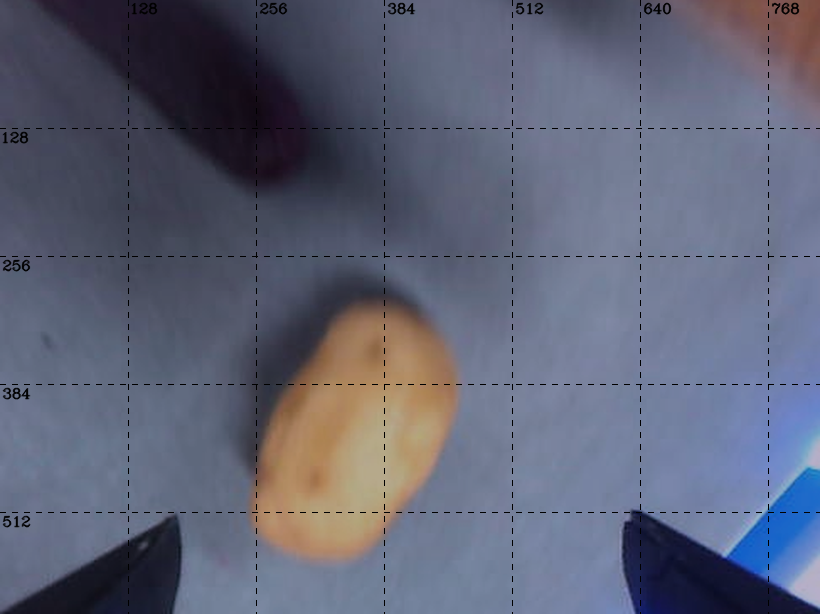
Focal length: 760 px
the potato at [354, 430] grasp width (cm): 6
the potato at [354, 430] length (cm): 9
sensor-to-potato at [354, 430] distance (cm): 24
